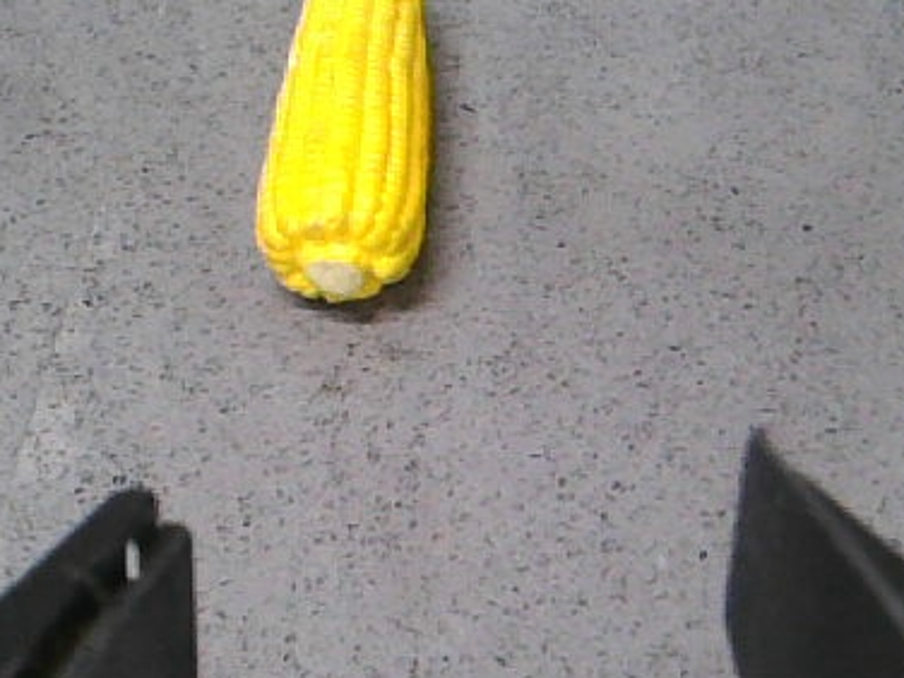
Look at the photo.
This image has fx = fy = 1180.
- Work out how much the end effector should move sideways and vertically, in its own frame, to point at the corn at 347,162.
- Move the gripper 1.2 in left and 1.2 in down.
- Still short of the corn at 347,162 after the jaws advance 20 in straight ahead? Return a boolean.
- false
